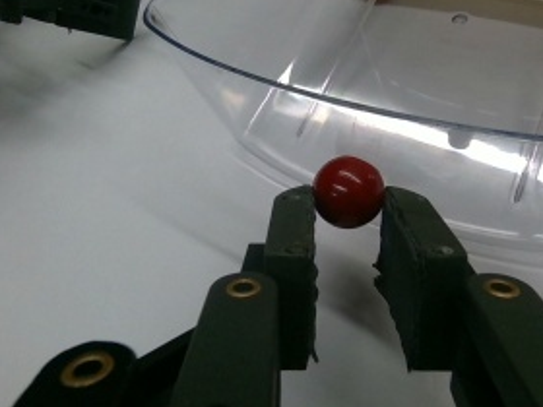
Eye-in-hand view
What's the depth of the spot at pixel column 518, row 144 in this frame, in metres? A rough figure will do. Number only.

0.13

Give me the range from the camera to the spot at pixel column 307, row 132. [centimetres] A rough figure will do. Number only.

16

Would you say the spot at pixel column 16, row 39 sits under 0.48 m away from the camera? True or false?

true

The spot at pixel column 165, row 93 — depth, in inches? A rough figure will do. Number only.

7

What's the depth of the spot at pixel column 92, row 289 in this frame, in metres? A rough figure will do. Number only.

0.14

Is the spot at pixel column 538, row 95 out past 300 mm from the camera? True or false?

false

